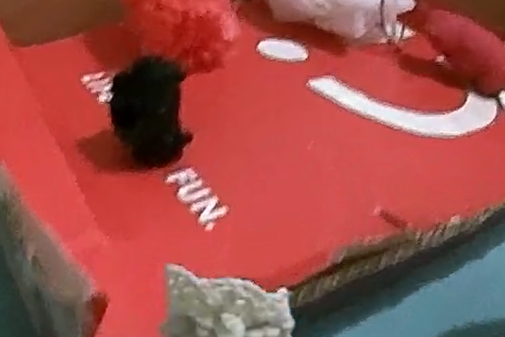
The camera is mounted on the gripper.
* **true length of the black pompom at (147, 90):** 4.8cm
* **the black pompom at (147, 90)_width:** 2.9cm
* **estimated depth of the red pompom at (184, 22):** 29.1cm
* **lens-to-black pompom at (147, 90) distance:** 23.6cm
